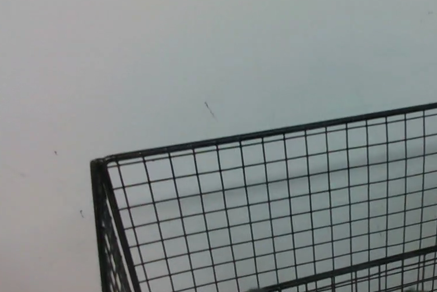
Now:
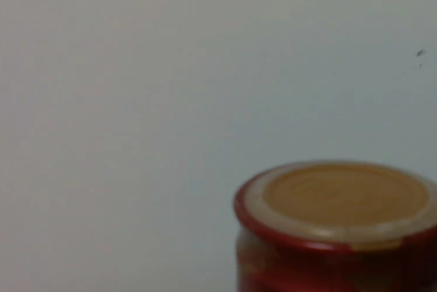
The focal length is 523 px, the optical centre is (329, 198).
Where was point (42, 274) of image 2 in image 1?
[156, 33]
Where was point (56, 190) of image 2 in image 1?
out of view
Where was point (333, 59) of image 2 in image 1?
out of view
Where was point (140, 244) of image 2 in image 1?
[235, 10]
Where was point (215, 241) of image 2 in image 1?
[298, 15]
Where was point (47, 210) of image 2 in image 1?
out of view
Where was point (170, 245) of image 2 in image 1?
[261, 14]
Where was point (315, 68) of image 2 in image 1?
out of view
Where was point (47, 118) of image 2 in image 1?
out of view
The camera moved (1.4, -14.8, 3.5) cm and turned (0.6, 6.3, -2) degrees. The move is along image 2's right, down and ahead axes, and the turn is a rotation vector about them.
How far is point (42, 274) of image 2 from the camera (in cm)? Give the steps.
Same point in image 1: (156, 33)
Lens distortion: small
Without the rotation = (156, 33) rotated by (-0.6, -6.3, 2) degrees = (96, 25)
Parallax in y = 25 − 274 = -249 px
Pixels from centre = 25 − 198 = -173 px
Depth = (focal length × move down − pixels from centre × move ahead) / parallax = (523 × (-14.8) − (-173) × 3.5) / (-249) = (-7740.4 − (-605.5)) / (-249) = -7134.9 / (-249) = 28.7 cm
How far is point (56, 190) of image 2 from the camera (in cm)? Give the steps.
Same point in image 1: out of view, so can't triangulate
Depth ≈ 26.8 cm
